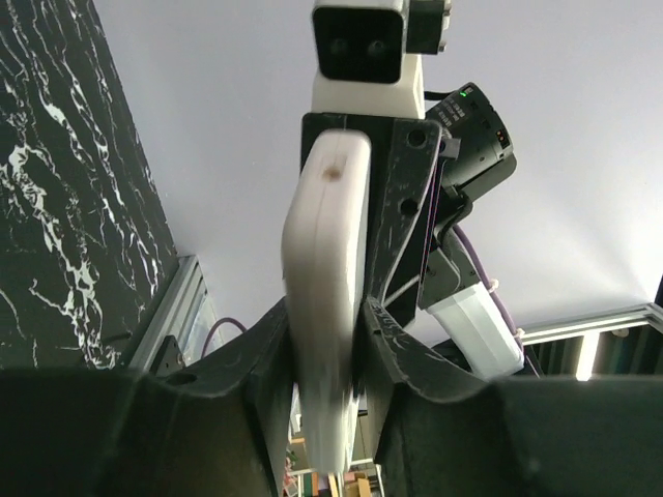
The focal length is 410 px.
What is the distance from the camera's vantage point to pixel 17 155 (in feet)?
1.014

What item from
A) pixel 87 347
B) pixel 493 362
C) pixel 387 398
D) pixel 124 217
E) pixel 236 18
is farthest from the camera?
pixel 236 18

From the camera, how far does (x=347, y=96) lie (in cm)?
19.8

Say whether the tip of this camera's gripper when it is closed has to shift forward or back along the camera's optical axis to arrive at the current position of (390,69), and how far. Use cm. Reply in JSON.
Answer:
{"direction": "forward", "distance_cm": 4.0}

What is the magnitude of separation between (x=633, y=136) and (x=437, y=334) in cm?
50.6

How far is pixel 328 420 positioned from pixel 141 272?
442 mm

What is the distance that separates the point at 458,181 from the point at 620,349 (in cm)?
286.3

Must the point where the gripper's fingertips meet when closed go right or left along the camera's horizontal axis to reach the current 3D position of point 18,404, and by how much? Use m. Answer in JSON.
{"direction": "left", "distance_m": 0.024}

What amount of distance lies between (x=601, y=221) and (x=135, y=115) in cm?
83.5

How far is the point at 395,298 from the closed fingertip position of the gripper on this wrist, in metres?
0.062

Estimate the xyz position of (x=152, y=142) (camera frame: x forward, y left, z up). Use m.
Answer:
(0.612, 0.275, 0.168)

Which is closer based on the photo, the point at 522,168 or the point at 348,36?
the point at 348,36

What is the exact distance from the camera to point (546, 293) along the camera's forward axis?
32.97 inches

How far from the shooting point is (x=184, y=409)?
0.044 m

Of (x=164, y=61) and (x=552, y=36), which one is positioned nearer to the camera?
(x=164, y=61)

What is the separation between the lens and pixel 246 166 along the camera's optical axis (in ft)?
2.162

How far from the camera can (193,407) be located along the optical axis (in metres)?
0.044

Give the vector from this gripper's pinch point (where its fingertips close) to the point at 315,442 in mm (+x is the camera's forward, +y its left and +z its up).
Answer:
(-23, 4, -41)

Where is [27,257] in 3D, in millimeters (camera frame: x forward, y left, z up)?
(303, 232, -4)

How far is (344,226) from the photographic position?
0.302 ft

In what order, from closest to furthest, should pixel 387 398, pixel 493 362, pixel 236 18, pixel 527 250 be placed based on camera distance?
pixel 387 398
pixel 493 362
pixel 236 18
pixel 527 250

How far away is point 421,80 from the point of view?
20.4cm

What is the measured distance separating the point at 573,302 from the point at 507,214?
284mm

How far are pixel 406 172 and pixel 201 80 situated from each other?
0.516m

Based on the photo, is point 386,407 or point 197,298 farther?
point 197,298

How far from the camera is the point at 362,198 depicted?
0.102 metres

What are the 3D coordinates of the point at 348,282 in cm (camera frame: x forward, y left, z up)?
(9.5, -0.4, -0.7)
